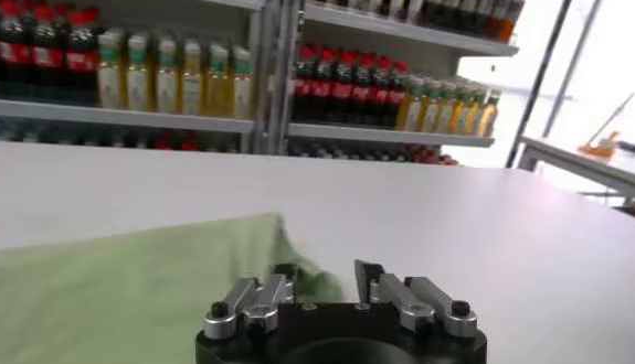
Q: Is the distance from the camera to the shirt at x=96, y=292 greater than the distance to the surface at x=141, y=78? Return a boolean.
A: False
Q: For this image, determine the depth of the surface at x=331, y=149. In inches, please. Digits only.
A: 56.1
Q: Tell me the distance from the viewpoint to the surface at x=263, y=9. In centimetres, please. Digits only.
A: 103.1
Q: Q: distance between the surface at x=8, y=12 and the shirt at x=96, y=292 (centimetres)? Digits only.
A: 97.0
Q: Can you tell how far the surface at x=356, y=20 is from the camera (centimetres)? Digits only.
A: 115.5
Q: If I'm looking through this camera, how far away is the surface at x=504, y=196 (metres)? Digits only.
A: 0.650
